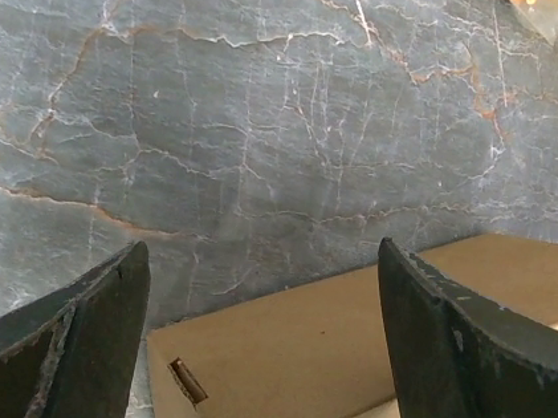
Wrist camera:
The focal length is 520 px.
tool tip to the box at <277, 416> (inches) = 1.7
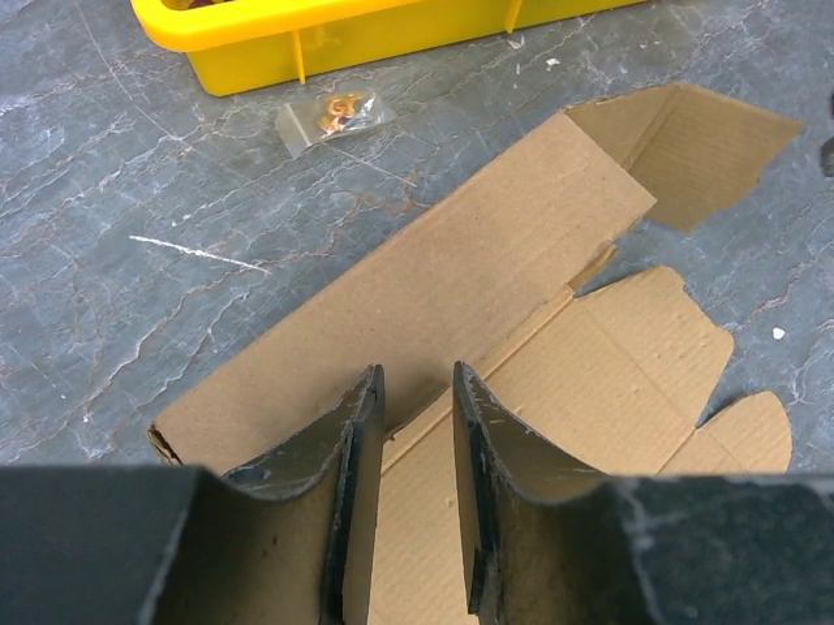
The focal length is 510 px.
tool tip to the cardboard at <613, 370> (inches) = 5.8
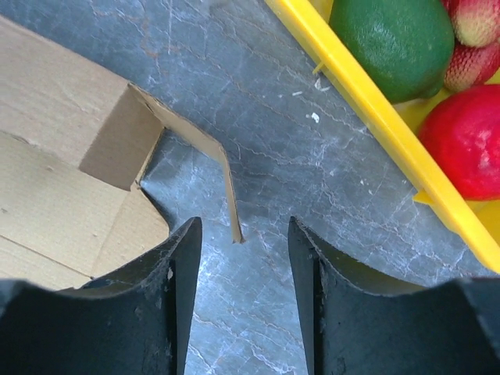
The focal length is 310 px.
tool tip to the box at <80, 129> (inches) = 3.5
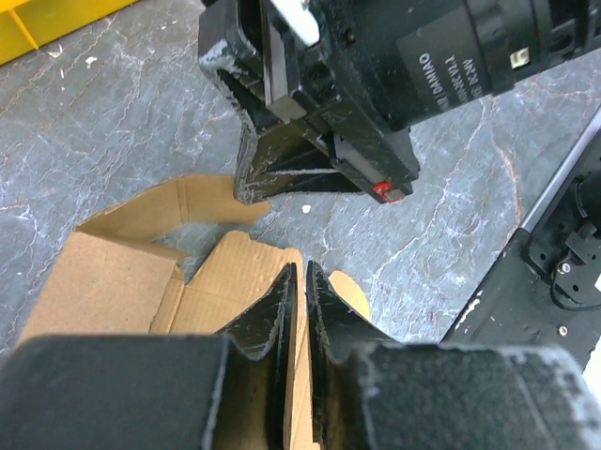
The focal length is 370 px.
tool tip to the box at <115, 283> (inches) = 3.2
